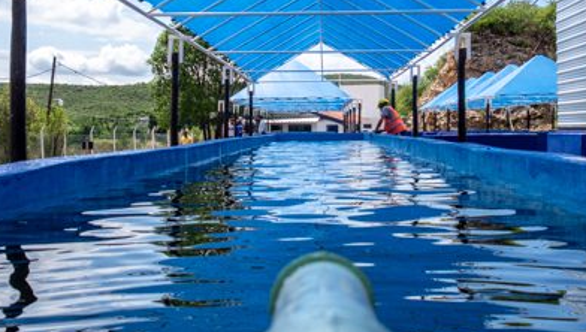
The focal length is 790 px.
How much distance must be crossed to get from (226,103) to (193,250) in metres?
19.2

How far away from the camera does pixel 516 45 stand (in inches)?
2093

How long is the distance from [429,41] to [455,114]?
26.6 metres

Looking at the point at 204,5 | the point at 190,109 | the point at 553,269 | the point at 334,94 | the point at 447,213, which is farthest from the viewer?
the point at 190,109

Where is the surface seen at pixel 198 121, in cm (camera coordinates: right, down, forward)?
(-655, -307, 5458)

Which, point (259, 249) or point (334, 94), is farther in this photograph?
point (334, 94)

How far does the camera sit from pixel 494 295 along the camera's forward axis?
3373 mm

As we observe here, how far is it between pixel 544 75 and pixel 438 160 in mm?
9216

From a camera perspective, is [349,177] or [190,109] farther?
[190,109]

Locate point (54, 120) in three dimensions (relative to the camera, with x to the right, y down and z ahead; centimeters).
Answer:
(-812, -157, 2706)

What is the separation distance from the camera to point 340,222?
19.0 ft

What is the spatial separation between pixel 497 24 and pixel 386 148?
116ft

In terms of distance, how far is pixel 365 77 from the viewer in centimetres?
6722

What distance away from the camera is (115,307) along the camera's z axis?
10.6 ft

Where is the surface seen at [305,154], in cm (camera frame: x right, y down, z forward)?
(30, -27, 1865)

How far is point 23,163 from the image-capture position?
7939mm

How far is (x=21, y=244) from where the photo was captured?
496 cm

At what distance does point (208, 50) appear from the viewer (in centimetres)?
1841

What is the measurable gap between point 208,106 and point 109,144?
71.0ft

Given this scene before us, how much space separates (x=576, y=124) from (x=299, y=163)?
6136 mm

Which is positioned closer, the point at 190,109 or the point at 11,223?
the point at 11,223

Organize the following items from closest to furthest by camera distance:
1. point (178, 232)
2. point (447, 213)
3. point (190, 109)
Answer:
1. point (178, 232)
2. point (447, 213)
3. point (190, 109)

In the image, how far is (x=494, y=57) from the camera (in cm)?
5264
